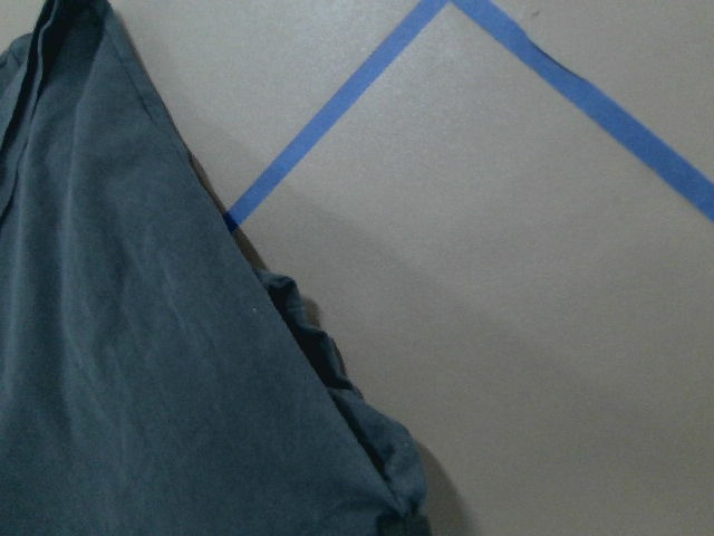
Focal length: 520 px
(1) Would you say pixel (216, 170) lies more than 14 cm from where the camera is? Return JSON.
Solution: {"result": true}
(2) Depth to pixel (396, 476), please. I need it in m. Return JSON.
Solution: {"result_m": 0.192}
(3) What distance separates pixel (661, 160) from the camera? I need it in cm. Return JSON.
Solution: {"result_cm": 18.6}
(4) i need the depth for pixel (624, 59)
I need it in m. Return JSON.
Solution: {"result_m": 0.194}
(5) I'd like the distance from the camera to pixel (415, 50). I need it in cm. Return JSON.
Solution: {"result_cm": 22.3}
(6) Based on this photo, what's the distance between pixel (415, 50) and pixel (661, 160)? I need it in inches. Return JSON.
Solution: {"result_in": 4.2}
